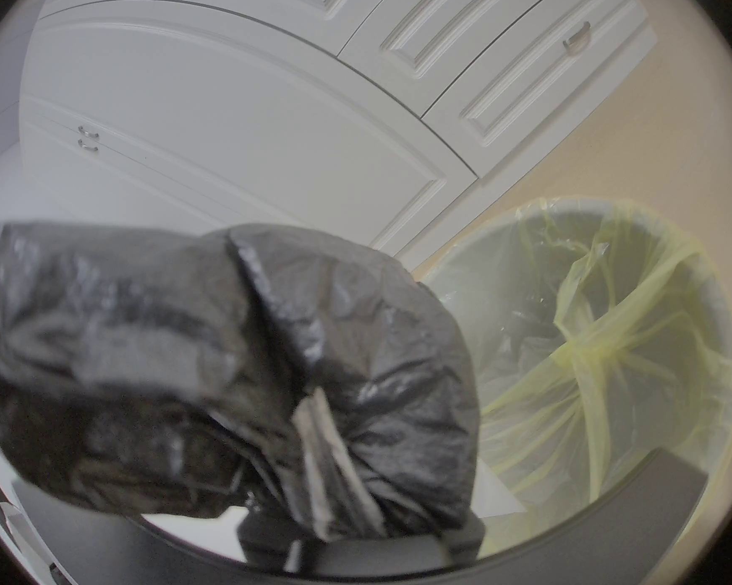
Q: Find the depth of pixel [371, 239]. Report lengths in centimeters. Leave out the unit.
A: 53.8
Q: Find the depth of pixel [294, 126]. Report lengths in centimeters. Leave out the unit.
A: 33.2
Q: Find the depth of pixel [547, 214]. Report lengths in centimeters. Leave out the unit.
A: 11.2
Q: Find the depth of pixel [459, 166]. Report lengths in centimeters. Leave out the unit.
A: 39.1
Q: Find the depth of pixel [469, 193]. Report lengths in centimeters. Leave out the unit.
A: 44.0
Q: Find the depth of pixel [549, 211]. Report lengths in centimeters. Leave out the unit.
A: 11.0
